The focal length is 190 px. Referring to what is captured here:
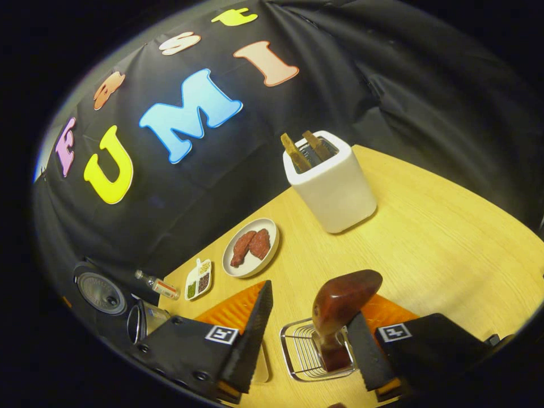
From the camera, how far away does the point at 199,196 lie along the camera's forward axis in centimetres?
71.7

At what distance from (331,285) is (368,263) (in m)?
0.216

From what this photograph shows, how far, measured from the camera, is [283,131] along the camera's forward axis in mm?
676

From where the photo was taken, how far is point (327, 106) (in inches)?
25.85

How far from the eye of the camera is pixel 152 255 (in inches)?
30.55

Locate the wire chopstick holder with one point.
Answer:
[302, 357]

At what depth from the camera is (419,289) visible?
6.26 inches

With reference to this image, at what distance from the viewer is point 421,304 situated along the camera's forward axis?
14.2cm

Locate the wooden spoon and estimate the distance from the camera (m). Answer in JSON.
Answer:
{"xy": [340, 309], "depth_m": 0.080}

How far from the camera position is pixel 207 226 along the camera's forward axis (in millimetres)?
779

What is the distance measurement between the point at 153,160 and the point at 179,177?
5.95 inches

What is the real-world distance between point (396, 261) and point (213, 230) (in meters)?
0.732

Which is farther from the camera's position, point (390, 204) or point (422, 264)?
point (390, 204)

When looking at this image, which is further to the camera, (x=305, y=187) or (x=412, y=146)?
(x=412, y=146)

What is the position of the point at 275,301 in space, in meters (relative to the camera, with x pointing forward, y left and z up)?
(0.312, 0.001, -0.217)

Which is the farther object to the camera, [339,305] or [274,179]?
[274,179]

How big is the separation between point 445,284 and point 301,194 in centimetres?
27.8

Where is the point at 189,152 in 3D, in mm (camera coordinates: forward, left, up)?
(636, 329, 226)

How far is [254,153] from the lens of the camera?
69.1 centimetres
